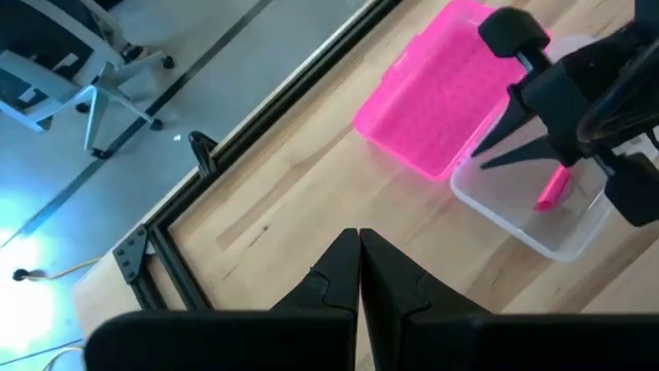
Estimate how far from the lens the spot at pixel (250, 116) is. 0.489m
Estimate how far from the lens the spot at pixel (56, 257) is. 1.796m
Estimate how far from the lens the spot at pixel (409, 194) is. 0.397m
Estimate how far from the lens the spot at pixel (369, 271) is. 0.084m
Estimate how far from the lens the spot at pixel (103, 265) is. 0.496m
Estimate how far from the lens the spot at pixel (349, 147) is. 0.440m
